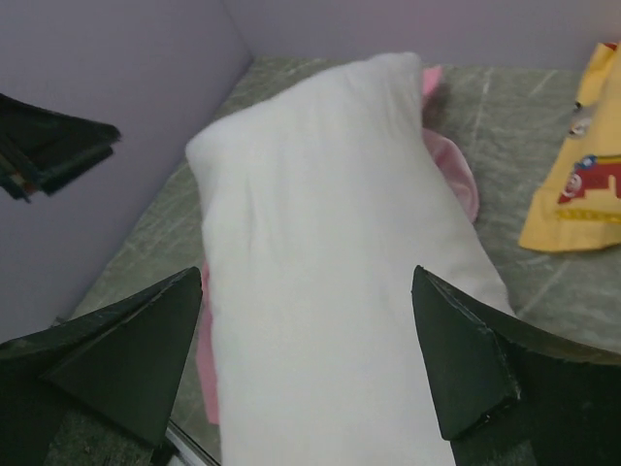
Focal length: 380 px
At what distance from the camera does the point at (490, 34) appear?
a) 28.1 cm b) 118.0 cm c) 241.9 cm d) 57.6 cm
d
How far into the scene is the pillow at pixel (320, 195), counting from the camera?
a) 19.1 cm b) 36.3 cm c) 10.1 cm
b
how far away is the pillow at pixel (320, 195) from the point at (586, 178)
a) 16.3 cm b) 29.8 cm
b
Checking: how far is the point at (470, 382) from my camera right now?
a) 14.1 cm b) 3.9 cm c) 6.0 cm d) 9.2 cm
d
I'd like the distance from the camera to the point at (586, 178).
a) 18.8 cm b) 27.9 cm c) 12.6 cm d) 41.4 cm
d
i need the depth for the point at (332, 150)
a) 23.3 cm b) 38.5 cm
b
